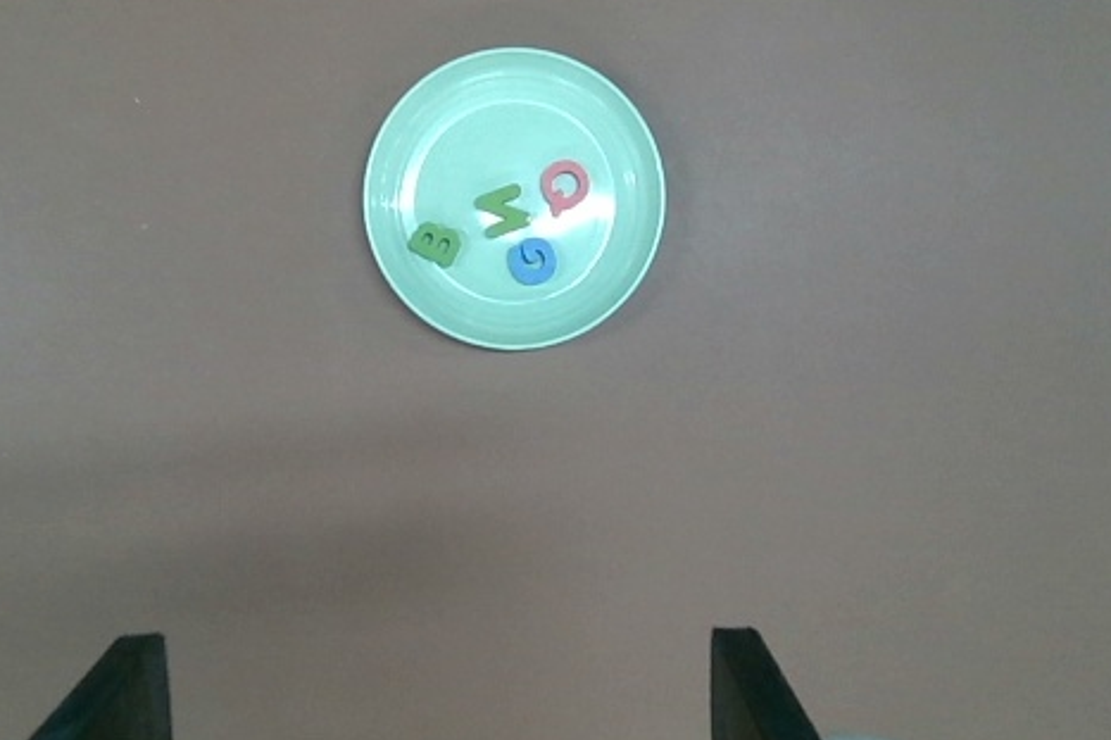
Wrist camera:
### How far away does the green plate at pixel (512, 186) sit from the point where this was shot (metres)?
0.623 metres

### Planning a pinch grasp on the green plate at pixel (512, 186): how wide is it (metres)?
0.197 metres

